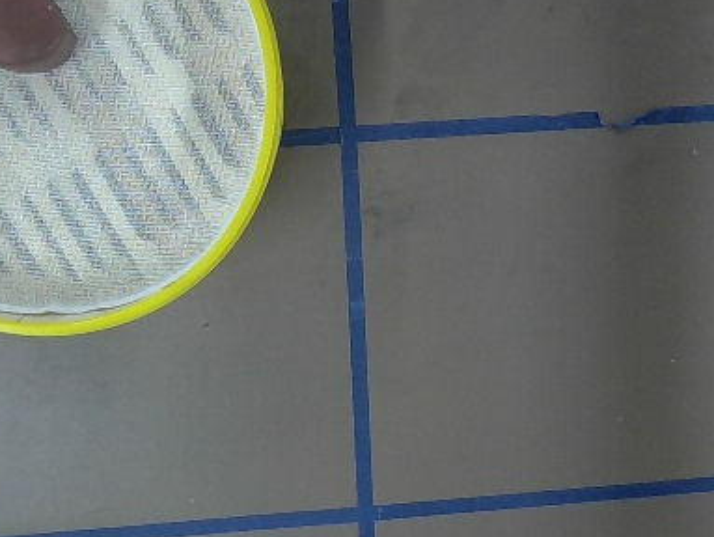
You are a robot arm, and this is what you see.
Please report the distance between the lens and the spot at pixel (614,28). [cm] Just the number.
51
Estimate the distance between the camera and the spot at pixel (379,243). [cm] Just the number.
52
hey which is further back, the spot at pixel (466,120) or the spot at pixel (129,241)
spot at pixel (466,120)
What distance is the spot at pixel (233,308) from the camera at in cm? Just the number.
52
